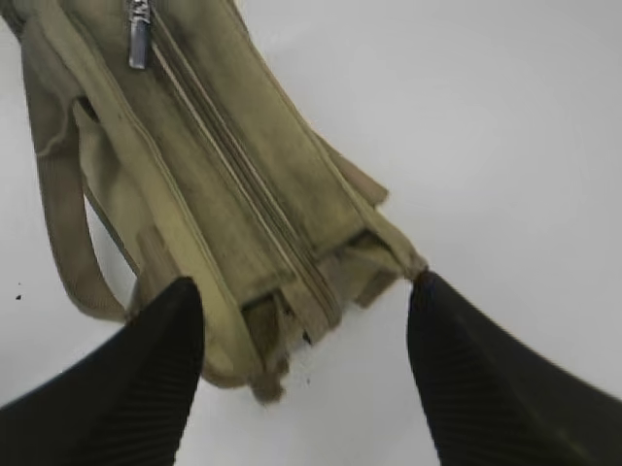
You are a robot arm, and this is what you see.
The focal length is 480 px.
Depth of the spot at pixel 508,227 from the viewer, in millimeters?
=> 439 millimeters
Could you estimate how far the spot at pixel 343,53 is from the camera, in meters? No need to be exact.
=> 0.46 meters
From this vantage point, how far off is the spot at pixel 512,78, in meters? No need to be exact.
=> 0.49 meters
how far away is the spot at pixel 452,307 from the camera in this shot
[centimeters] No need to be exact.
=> 10 centimeters
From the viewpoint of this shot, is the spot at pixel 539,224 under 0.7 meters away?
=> yes
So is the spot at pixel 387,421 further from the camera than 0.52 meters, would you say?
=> no
